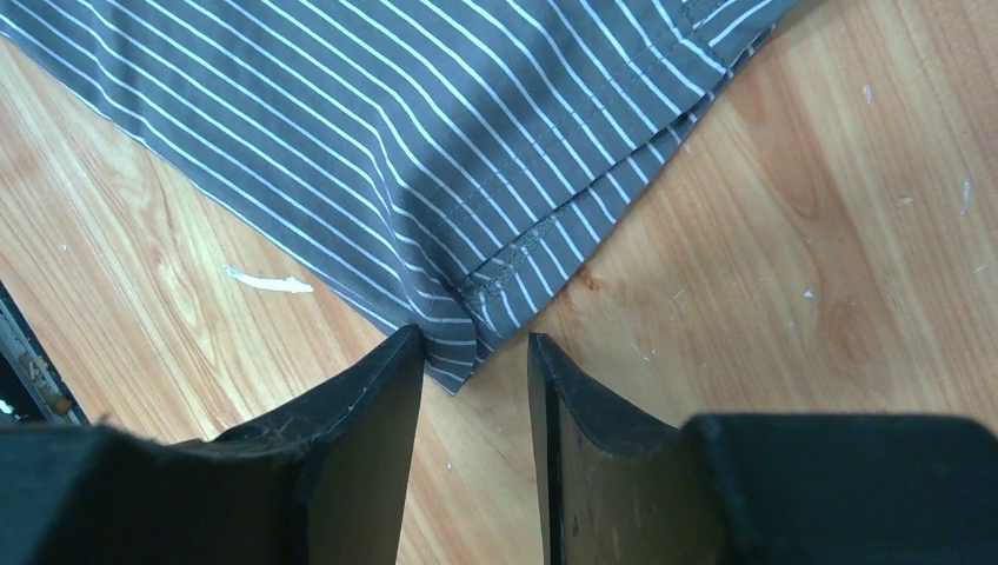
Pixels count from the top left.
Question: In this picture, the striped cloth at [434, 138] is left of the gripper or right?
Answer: Left

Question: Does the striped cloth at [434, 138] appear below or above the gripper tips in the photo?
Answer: Above

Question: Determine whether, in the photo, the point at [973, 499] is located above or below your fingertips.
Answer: Below

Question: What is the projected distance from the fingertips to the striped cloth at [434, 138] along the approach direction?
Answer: Around 1.4 in

